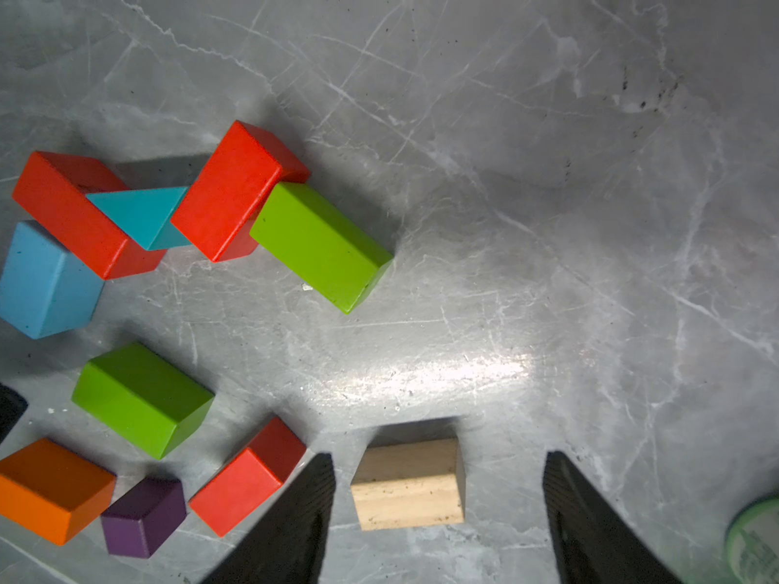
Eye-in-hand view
### How far is the purple cube displaced sideways from the gripper fingers in centimeters?
left 17.9

### Does the end effector need a leftward or rightward shift to align with the teal triangle?
left

### Is the green brick located at (134, 392) left or right of the gripper, and by how much in centimeters?
left 16.6

### State the lateral offset of the orange brick located at (46, 489) with respect to the gripper tips. In centimeters, please.
left 24.7

### how far ahead along the gripper direction is the orange brick located at (46, 489)
In centimeters, please. Number only.
7.0

